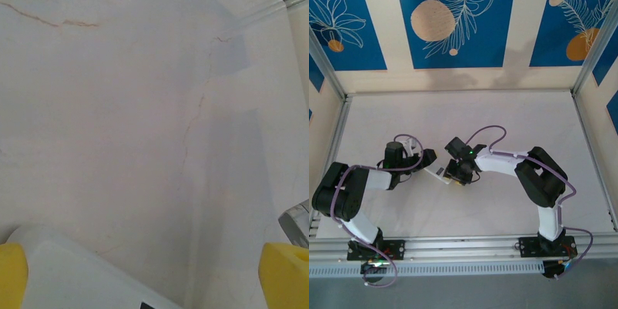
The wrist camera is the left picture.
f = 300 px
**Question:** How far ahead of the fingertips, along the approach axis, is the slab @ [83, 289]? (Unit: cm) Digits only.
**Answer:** 0.9

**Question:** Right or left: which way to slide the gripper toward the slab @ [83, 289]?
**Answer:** left

